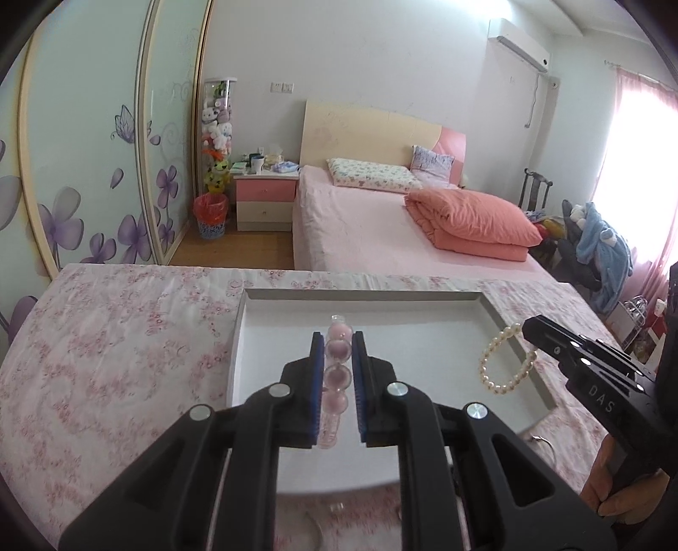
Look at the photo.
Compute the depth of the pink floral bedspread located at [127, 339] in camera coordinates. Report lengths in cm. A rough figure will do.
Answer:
22 centimeters
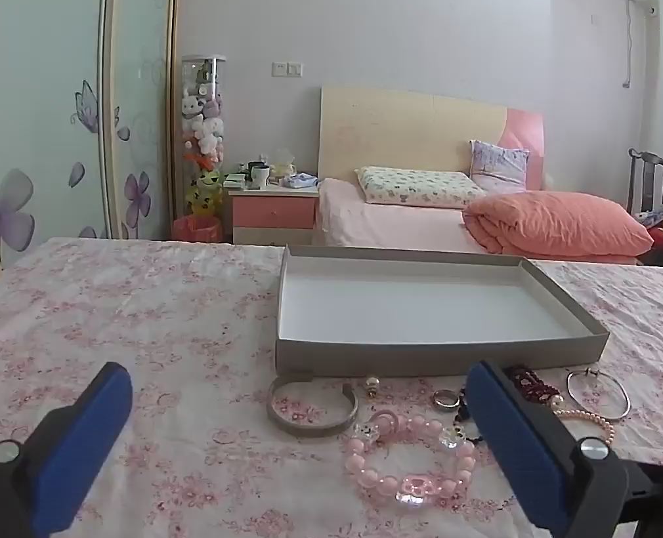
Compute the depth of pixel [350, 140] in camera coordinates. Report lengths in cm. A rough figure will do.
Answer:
222 centimeters
